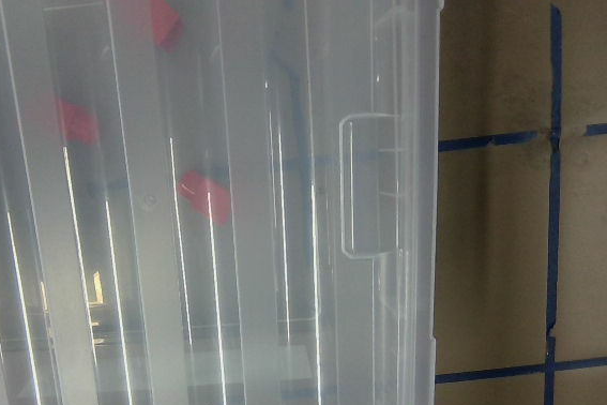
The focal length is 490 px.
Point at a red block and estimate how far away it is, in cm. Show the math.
Pixel: (206, 194)
Endpoints: (181, 180), (230, 212)
Apparent size = √((230 − 181)² + (212 − 180)²) = 59 px
Real size ≈ 4.5 cm
Depth = focal length × real size / apparent size = 490 × 4.5 / 59 = 37.4 cm
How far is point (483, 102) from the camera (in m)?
0.456
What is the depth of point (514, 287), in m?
0.496
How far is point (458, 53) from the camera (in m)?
0.447
